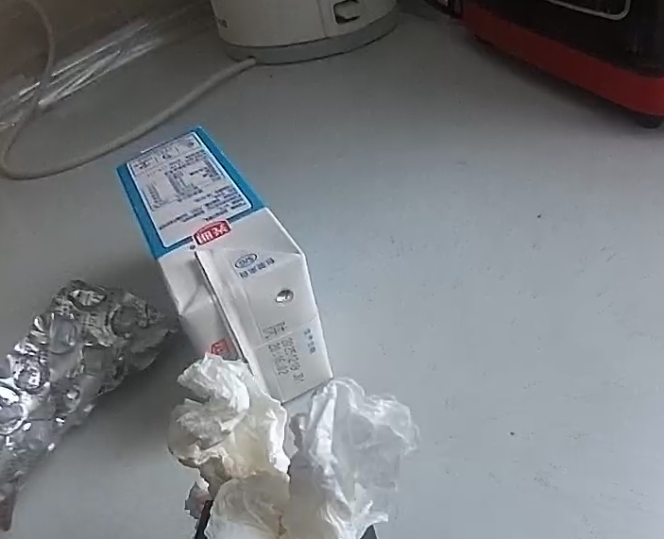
[request] Please estimate how far the surface at 367,345 lies from the surface at 517,492. Use mm.
[reply] ~81 millimetres
[request] The surface at 552,198 is how far from the surface at 404,398 (mm)?
[reply] ~130 millimetres
[request] How far back from the lens is the surface at 517,492 (mm)?
[reply] ~170 millimetres
